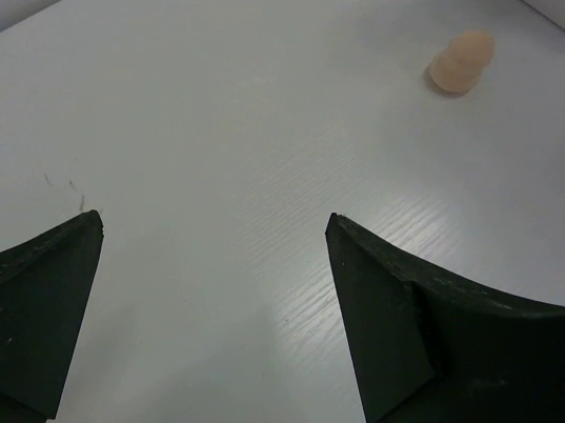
The beige egg-shaped sponge at (456, 69) has a width of 1.4 inches.
The estimated depth of the beige egg-shaped sponge at (456, 69) from the camera is 13.1 inches.
